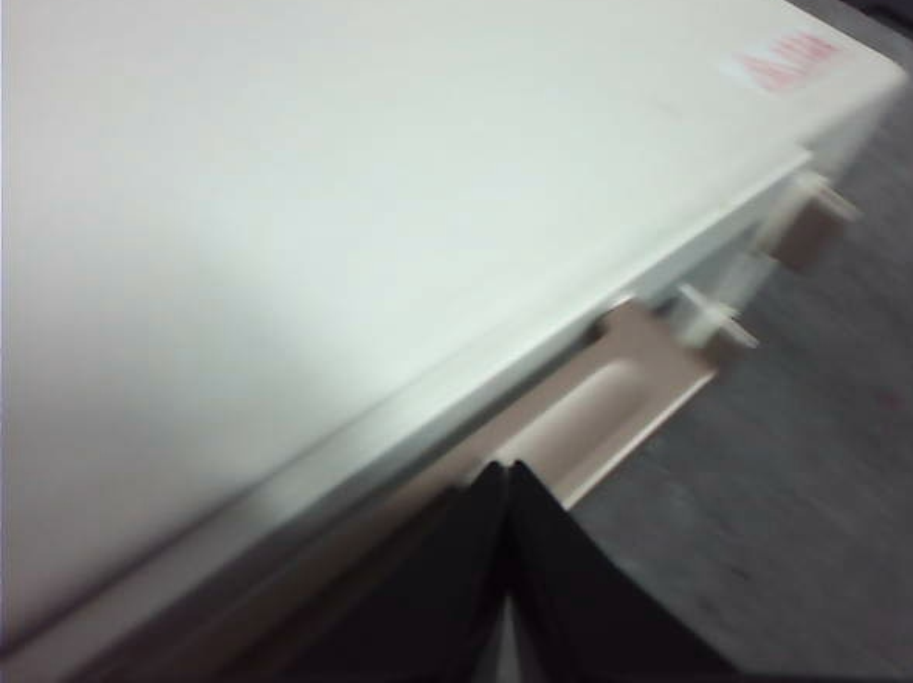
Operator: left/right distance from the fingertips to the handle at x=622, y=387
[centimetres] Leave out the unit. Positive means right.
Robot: +2.2
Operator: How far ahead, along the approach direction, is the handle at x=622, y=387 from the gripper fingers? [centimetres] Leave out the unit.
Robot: 2.4
